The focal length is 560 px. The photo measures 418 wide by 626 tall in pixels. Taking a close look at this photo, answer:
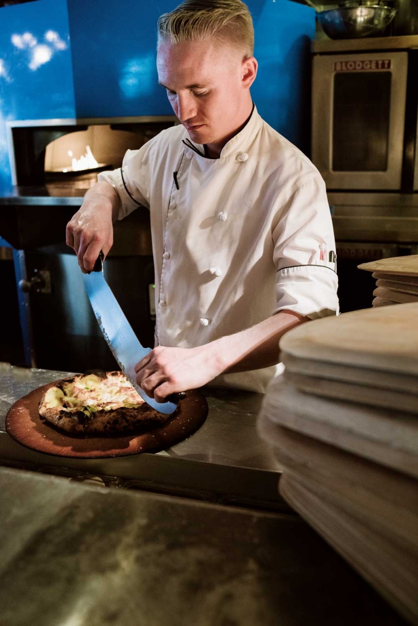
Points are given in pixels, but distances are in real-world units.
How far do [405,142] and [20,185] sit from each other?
2600mm

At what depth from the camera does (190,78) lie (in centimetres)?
163

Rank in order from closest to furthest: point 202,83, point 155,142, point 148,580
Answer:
point 148,580 < point 202,83 < point 155,142

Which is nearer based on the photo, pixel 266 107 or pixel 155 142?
pixel 155 142

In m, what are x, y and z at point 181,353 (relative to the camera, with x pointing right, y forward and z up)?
(-0.07, 1.36, -0.10)

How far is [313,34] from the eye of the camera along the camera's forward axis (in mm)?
3664

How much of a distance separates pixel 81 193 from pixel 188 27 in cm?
187

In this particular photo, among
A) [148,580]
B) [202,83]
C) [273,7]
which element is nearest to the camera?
[148,580]

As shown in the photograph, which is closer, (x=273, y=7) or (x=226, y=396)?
(x=226, y=396)

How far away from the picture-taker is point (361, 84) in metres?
3.32

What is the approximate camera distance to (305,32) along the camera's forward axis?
3.56 meters

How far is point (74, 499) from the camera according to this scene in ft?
2.10

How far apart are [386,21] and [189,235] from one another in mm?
2299

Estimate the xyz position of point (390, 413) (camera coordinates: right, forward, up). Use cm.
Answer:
(15, 46, -8)

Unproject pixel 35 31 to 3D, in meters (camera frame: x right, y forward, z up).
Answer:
(-1.16, 3.72, 1.87)

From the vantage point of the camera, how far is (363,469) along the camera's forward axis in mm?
479

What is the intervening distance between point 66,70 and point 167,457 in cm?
321

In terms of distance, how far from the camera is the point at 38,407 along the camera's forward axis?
152 cm

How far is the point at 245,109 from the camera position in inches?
72.2

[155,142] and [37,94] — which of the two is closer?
[155,142]

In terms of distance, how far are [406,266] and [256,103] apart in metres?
2.76

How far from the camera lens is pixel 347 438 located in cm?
48

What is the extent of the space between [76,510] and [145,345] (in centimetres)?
294
